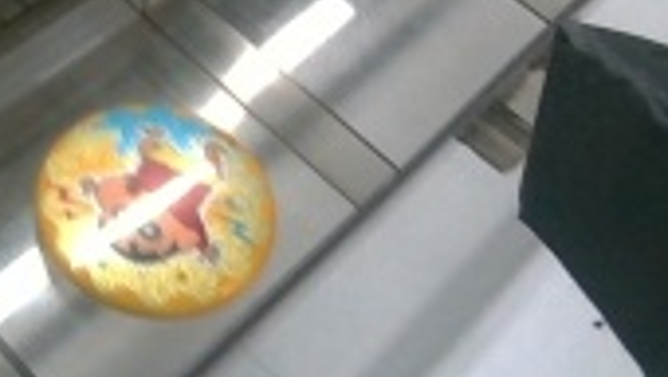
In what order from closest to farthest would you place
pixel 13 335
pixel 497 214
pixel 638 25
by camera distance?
1. pixel 13 335
2. pixel 497 214
3. pixel 638 25

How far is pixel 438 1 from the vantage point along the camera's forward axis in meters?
0.296

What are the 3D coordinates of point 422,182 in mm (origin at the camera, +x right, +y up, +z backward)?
(24, 2, -259)

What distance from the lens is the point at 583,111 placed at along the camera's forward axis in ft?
0.324

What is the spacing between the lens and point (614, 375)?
24.2 cm

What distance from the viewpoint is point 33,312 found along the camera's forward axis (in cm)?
20.9

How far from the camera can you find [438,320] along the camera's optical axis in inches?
9.32

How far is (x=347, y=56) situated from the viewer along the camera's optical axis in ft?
0.903

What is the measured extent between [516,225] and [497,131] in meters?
0.098

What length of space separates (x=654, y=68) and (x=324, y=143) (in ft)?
0.544

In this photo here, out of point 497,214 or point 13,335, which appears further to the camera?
point 497,214

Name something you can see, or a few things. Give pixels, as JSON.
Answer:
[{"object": "round disc", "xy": [155, 210]}]

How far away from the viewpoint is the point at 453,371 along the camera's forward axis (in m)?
0.230

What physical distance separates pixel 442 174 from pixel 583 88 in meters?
0.164

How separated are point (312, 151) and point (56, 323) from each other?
90 millimetres

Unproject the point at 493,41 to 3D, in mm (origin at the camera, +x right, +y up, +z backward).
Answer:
(50, 48, -292)

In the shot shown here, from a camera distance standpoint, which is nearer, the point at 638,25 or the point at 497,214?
the point at 497,214

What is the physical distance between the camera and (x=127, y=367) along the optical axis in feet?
0.684
